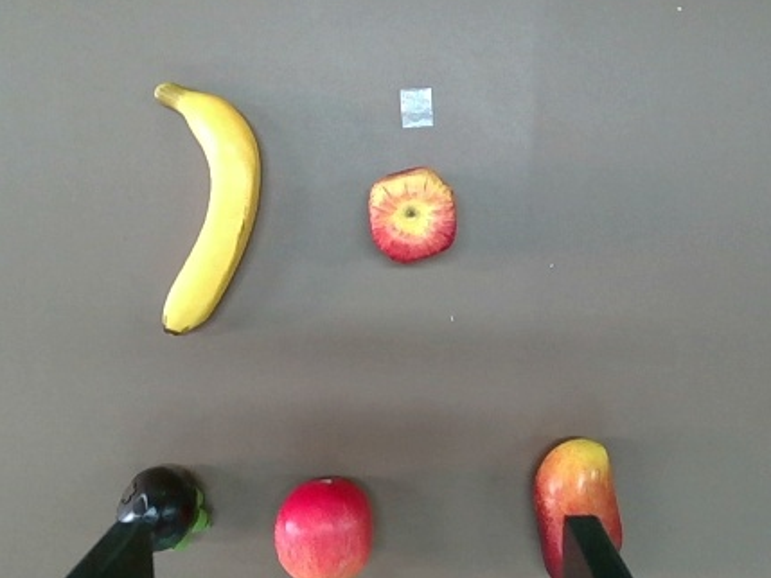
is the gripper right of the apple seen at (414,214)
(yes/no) no
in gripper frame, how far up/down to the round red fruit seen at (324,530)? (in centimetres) 15.9 down
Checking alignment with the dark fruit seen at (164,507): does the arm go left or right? left
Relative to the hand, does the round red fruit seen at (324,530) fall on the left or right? left
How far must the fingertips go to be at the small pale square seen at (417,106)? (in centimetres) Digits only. 42.2
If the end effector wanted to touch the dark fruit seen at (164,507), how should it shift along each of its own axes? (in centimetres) 17.3 to the left, 14.7 down, 34.7 forward
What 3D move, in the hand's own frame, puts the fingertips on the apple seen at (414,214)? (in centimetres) 1.5 to the right, 7.3 up, 33.4 forward
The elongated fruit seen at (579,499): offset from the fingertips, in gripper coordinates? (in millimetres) 141 to the right, 143 down, 352 forward
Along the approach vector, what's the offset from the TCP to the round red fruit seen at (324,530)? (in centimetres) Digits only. 33.6
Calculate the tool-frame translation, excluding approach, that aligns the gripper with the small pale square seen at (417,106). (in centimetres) 1.9 to the right, 15.7 up
